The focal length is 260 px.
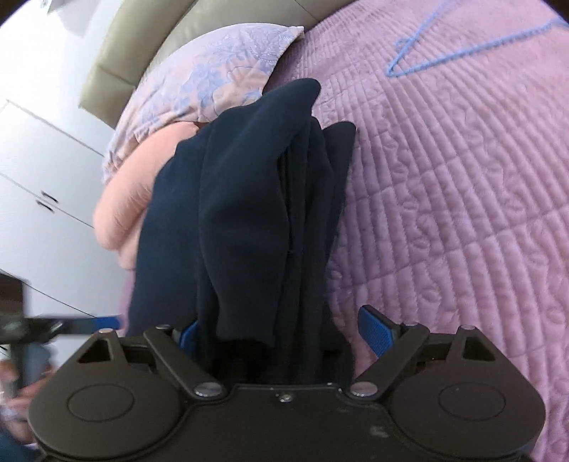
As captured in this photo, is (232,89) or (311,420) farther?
(232,89)

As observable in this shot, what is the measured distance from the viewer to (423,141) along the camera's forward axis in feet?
0.539

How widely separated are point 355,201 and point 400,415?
16.5 centimetres

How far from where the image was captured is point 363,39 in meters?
0.297

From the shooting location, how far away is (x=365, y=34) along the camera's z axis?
301 mm

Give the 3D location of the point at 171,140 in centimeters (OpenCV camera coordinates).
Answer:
(-18.6, -17.0, 36.5)

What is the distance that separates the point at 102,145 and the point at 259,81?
4.301 ft

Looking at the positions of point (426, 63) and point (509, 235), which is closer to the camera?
point (509, 235)

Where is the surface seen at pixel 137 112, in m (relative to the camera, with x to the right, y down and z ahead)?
(-0.308, -0.275, 0.421)

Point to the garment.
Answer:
[242, 220]

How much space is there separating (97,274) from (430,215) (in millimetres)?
1389

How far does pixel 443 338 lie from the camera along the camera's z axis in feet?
0.261

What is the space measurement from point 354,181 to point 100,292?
132.4 centimetres

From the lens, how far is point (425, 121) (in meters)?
0.169

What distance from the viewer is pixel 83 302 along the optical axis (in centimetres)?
96.8

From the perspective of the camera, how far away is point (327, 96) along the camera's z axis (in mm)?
293

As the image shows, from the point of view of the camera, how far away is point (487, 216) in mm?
114

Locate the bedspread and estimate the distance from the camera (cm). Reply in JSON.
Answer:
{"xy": [462, 213], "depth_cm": 12.7}

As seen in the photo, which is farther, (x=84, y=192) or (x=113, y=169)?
(x=84, y=192)
